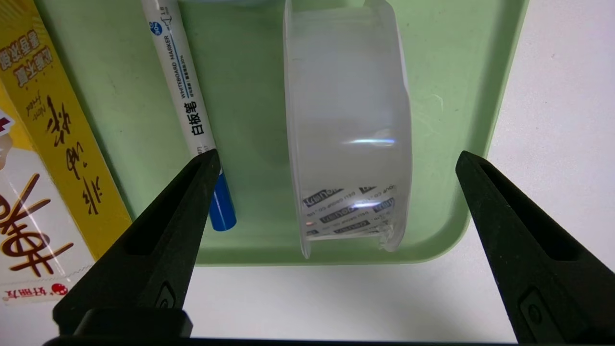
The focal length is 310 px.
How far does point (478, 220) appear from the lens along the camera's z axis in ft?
0.333

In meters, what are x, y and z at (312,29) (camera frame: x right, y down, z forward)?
(0.001, -0.047, 0.100)

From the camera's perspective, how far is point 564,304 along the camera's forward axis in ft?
0.208

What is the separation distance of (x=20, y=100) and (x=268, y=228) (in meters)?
0.148

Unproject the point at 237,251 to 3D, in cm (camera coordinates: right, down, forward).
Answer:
(-5.3, 5.6, 22.8)

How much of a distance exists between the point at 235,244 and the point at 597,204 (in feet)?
0.861

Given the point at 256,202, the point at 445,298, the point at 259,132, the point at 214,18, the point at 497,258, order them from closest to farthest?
1. the point at 497,258
2. the point at 214,18
3. the point at 259,132
4. the point at 256,202
5. the point at 445,298

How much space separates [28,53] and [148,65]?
51mm

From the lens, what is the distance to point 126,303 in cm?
6.1

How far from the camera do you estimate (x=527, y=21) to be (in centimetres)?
17.1

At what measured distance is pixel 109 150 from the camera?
194 millimetres

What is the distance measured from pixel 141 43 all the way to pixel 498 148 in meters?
0.223

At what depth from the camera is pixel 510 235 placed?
0.272 feet

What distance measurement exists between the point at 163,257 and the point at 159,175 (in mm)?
145

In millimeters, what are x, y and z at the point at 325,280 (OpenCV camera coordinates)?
(12, 83, 245)

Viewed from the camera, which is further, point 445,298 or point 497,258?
point 445,298

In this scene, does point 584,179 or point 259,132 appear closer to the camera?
point 259,132

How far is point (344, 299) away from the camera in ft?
0.837

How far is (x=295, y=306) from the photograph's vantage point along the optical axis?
0.257 metres

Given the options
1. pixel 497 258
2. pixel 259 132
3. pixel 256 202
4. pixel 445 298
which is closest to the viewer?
pixel 497 258

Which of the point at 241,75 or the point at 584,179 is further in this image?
the point at 584,179

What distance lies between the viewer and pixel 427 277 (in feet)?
0.809

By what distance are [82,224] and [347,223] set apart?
14.0 centimetres
